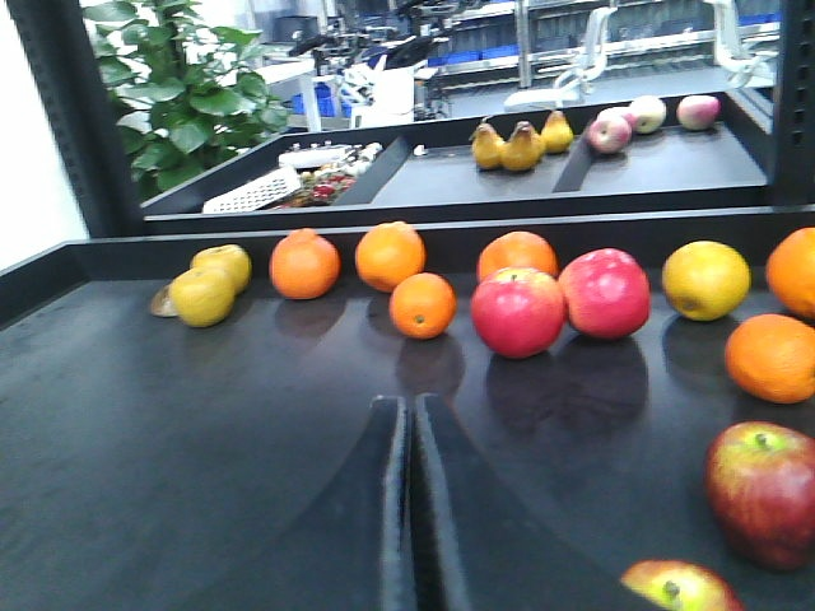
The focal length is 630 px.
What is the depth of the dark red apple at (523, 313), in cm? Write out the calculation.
Actual size ≈ 9.3 cm
Endpoints: (471, 313), (564, 313)
Size in the image = 564 − 471 = 93 px
Depth = focal length × actual size ÷ size in the image = 630 × 9.3 ÷ 93 = 63.0 cm
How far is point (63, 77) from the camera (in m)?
0.996
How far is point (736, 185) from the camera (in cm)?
86.0
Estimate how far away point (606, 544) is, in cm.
42.7
